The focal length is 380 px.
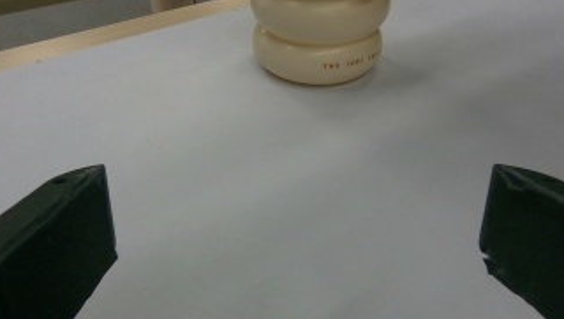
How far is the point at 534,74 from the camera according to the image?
324 mm

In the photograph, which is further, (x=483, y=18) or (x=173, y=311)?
(x=483, y=18)

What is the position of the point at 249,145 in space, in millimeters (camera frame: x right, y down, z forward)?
(-21, -9, 247)

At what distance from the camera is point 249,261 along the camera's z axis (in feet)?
0.597

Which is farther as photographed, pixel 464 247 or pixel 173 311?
pixel 464 247

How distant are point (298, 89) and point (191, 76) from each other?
0.089 metres

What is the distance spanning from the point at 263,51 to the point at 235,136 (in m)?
0.084

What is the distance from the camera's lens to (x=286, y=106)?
28.2 centimetres

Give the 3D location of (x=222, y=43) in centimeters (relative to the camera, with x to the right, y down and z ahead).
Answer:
(-5.6, -11.0, 35.8)

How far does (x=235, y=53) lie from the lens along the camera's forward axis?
0.342 meters

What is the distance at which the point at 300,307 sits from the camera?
0.166m

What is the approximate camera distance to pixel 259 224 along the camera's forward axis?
0.199 meters

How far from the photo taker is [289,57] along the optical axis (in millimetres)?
284

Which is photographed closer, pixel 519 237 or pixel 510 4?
pixel 519 237

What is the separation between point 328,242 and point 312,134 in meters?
0.087

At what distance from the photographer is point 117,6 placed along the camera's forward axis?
1519 mm

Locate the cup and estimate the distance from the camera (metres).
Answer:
(325, 18), 0.259 metres

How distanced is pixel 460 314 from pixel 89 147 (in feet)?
0.740
